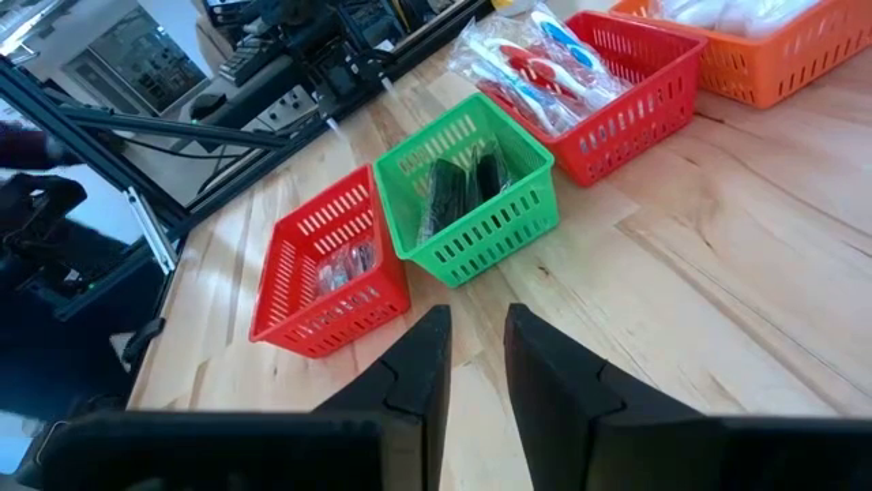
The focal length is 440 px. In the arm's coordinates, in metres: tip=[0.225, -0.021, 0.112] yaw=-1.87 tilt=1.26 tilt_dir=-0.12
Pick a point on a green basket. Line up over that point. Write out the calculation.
Green basket: at (515, 217)
Spot straight below the gripper: below the picture
Gap right in the picture ≈ -0.008 m
Gap up in the picture ≈ 0.155 m
Picture right, in the arm's axes = (cos(yaw), sin(yaw)) = (cos(-1.87), sin(-1.87)) = (-0.295, -0.956)
Picture up, in the arm's axes = (-sin(yaw), cos(yaw)) = (0.956, -0.295)
Move = gap right · picture right + gap up · picture up = -0.008 · (-0.295, -0.956) + 0.155 · (0.956, -0.295) = (0.151, -0.038) m
Goal = tip + move = (0.225, -0.021) + (0.151, -0.038) = (0.376, -0.059) m
Length of the move = √(0.151² + (-0.038)²) = 0.156 m
Lined up to begin with (within 0.02 m)? 0.156 ≥ 0.02, so no
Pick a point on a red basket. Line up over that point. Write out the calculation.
Red basket: at (307, 322)
Spot straight below the gripper: below the picture
Gap right in the picture ≈ -0.164 m
Gap up in the picture ≈ 0.125 m
Picture right, in the arm's axes = (cos(yaw), sin(yaw)) = (cos(-1.87), sin(-1.87)) = (-0.295, -0.956)
Picture up, in the arm's axes = (-sin(yaw), cos(yaw)) = (0.956, -0.295)
Move = gap right · picture right + gap up · picture up = -0.164 · (-0.295, -0.956) + 0.125 · (0.956, -0.295) = (0.168, 0.120) m
Goal = tip + move = (0.225, -0.021) + (0.168, 0.120) = (0.393, 0.099) m
Length of the move = √(0.168² + 0.120²) = 0.206 m
Lined up to begin with (within 0.02 m)? 0.206 ≥ 0.02, so no
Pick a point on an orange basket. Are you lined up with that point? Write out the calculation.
Orange basket: at (755, 70)
Spot straight below the gripper: below the picture
Gap right in the picture ≈ 0.149 m
Gap up in the picture ≈ 0.188 m
Picture right, in the arm's axes = (cos(yaw), sin(yaw)) = (cos(-1.87), sin(-1.87)) = (-0.295, -0.956)
Picture up, in the arm's axes = (-sin(yaw), cos(yaw)) = (0.956, -0.295)
Move = gap right · picture right + gap up · picture up = 0.149 · (-0.295, -0.956) + 0.188 · (0.956, -0.295) = (0.136, -0.198) m
Goal = tip + move = (0.225, -0.021) + (0.136, -0.198) = (0.361, -0.219) m
Length of the move = √(0.136² + (-0.198)²) = 0.240 m
Lined up (within 0.02 m)? 0.240 ≥ 0.02, so no
